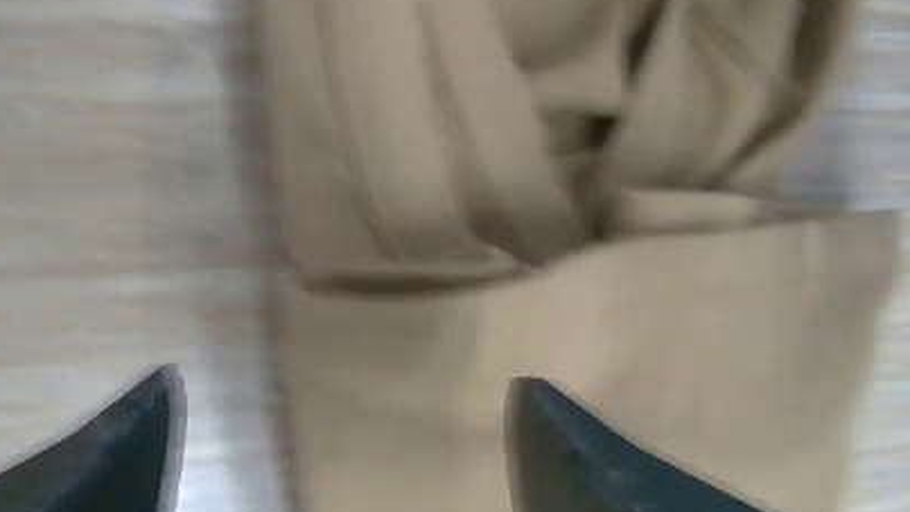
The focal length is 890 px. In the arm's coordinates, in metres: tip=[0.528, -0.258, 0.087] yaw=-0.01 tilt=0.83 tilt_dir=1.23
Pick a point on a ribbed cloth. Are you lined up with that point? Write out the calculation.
Ribbed cloth: pixel (545, 82)
Spot straight below the gripper: (261, 327)
Error right in the image ~ 0.069 m
Error up in the image ~ 0.059 m
Image right, in the arm's axes = (cos(yaw), sin(yaw)) = (cos(-0.01), sin(-0.01)) = (1.000, -0.010)
Image up, in the arm's axes = (-sin(yaw), cos(yaw)) = (0.010, 1.000)
Move = error right * image right + error up * image up = 0.069 * (1.000, -0.010) + 0.059 * (0.010, 1.000) = (0.070, 0.058) m
New position = tip + move = (0.528, -0.258) + (0.070, 0.058) = (0.598, -0.200) m
Length of the move = sqrt(0.070**2 + 0.058**2) = 0.091 m
Lined up (within 0.02 m)? 0.091 >= 0.02, so no
